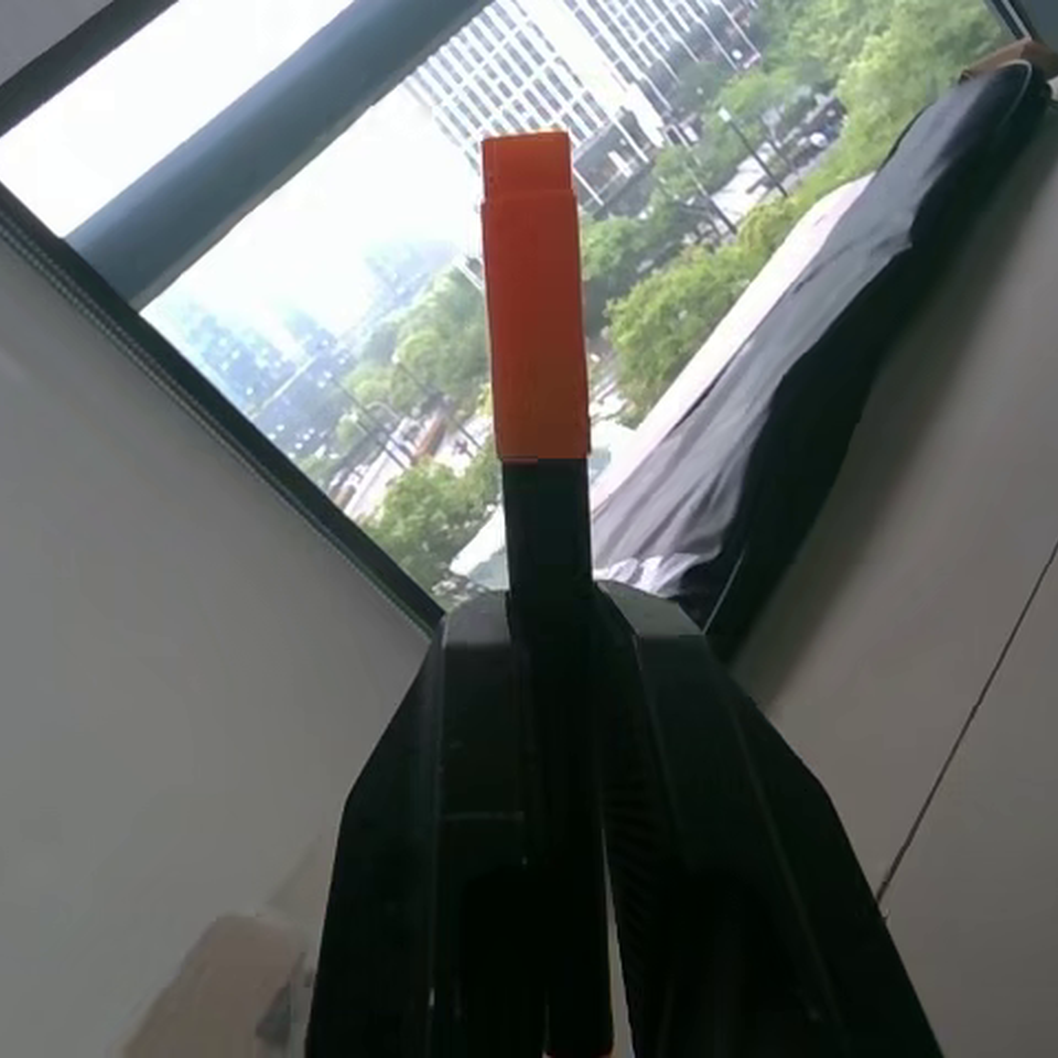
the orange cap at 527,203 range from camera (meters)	0.082
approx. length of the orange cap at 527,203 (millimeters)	32
